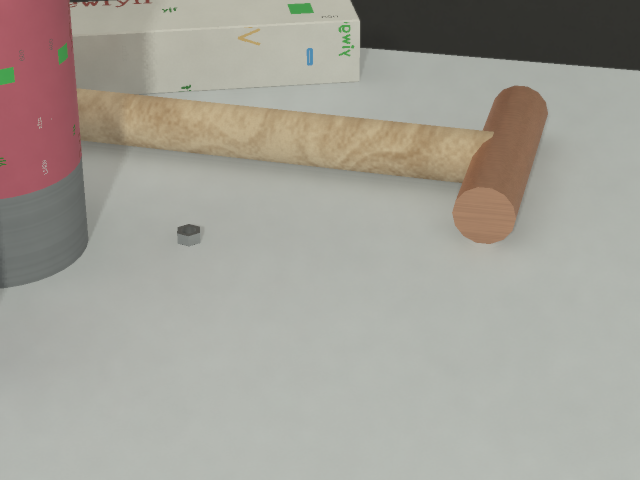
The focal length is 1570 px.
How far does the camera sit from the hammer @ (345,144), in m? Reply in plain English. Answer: 0.709 meters or so.
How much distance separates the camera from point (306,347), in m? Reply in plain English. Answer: Somewhere near 0.595 meters.
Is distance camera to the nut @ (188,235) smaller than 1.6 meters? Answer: yes
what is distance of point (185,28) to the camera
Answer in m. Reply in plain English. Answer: 0.790 meters, roughly.
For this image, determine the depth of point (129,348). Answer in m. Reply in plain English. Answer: 0.594 meters.
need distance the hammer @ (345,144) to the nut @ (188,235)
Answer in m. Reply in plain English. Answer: Around 0.092 meters.
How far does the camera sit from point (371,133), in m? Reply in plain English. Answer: About 0.708 meters.
